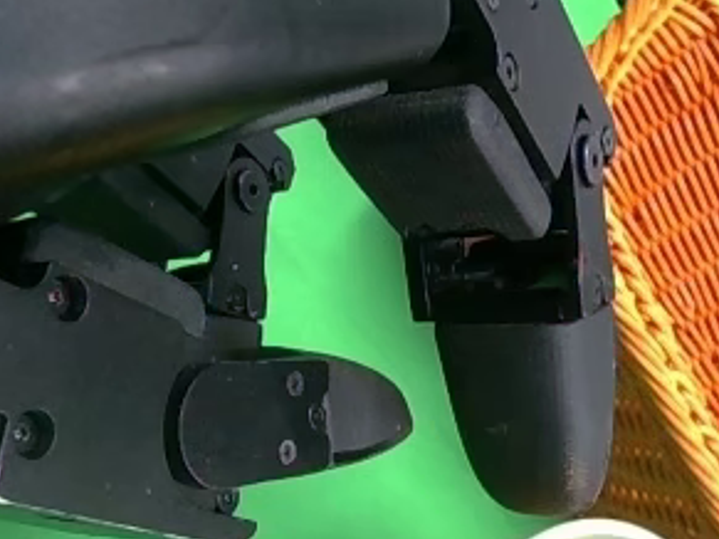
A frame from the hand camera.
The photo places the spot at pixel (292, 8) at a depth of 7.0cm.
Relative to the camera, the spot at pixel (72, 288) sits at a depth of 9.4cm.
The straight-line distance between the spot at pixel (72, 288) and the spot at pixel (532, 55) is 5.6cm.
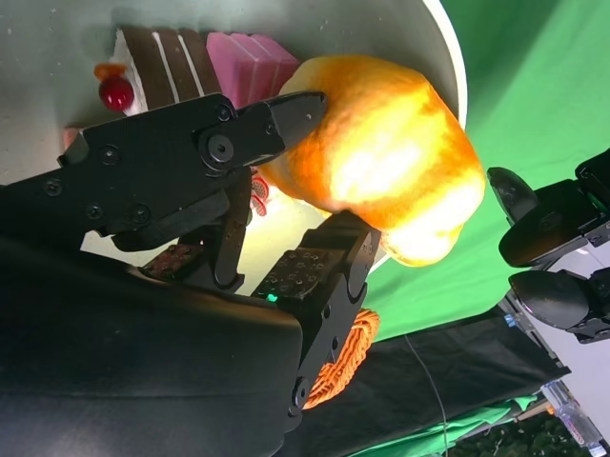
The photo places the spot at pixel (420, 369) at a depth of 87.5cm.
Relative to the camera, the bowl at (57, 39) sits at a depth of 15.6cm.
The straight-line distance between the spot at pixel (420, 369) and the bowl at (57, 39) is 91.1cm.
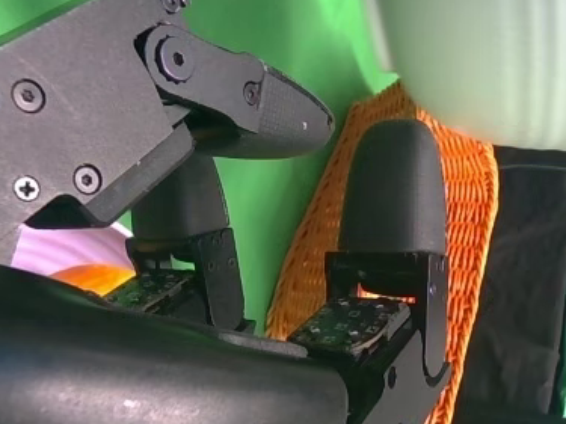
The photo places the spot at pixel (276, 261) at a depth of 39.2cm.
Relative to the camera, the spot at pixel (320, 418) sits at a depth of 9.5cm.
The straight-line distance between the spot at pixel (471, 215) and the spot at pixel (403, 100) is 15.7cm.
